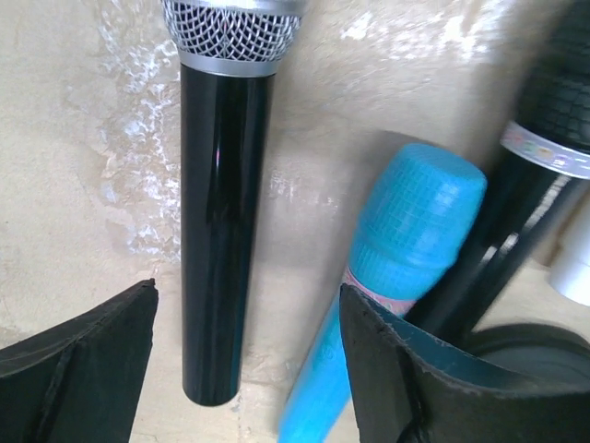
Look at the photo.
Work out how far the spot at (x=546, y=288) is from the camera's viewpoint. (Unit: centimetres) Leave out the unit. 22.3
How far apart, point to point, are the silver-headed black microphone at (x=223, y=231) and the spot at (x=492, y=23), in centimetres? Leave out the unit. 13.7
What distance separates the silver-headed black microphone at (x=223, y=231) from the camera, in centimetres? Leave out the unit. 16.3
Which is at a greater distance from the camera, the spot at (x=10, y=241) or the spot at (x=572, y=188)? spot at (x=10, y=241)
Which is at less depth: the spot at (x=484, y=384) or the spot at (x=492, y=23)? spot at (x=484, y=384)
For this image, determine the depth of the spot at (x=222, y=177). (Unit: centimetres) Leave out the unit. 15.1
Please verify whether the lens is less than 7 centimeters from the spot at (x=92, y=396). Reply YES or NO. NO.
